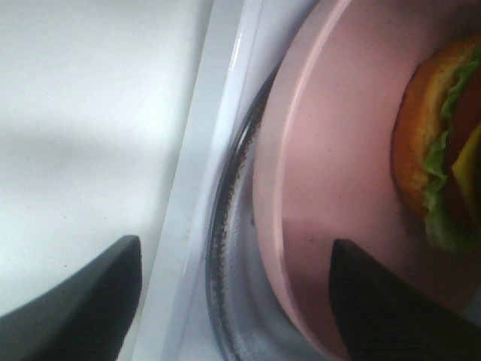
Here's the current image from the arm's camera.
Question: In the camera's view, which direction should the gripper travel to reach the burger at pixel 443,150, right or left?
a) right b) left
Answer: a) right

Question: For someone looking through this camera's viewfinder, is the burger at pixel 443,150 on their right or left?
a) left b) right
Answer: b) right

